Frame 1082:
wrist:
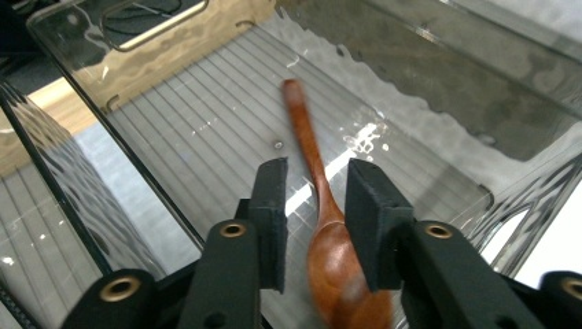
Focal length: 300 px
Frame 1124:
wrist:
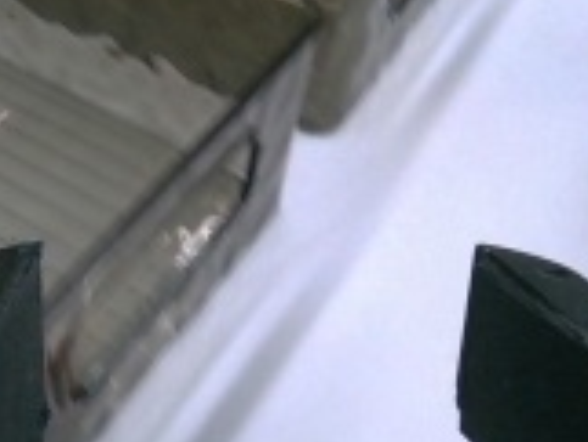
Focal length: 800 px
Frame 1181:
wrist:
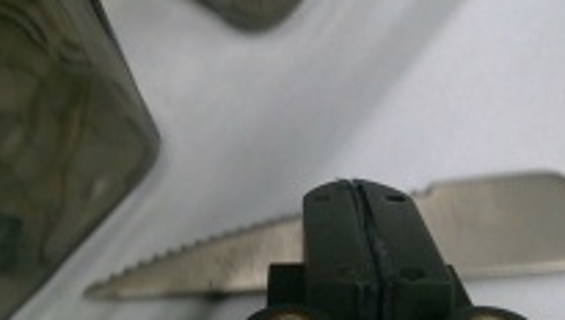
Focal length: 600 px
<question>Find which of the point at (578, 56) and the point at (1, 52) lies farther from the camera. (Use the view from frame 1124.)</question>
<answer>the point at (578, 56)</answer>
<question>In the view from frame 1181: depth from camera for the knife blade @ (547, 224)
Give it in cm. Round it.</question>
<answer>about 12 cm</answer>
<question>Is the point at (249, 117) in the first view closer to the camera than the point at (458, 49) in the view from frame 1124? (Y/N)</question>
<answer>Y</answer>
